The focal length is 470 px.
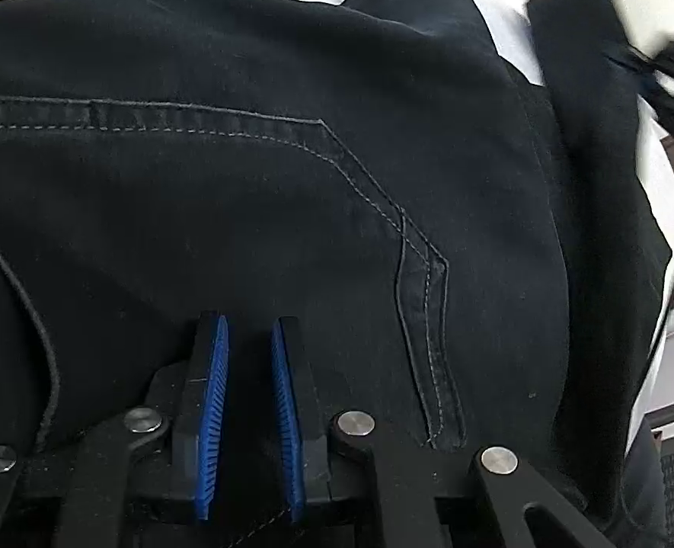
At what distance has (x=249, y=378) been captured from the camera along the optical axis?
120mm

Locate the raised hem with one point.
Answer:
(576, 27)

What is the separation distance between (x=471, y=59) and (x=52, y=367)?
0.685 ft

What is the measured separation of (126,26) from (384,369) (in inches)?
5.34

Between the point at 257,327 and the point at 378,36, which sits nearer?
the point at 257,327

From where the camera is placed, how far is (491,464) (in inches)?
2.85

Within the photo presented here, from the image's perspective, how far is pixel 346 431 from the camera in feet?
0.259

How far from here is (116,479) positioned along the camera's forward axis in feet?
0.200

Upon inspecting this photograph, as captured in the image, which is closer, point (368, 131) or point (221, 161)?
point (221, 161)

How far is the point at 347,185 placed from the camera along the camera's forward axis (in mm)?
156

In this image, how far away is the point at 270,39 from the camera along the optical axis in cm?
14.8

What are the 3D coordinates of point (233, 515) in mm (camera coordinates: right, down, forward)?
(-24, 63, 108)

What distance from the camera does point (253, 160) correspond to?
0.427 ft

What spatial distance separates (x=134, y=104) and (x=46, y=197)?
3.8 centimetres

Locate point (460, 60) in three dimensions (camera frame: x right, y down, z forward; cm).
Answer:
(6.1, -9.6, 19.7)

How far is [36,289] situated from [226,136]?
68 millimetres

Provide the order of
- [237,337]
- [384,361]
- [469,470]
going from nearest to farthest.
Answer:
[469,470], [237,337], [384,361]

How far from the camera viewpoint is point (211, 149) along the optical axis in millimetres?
121
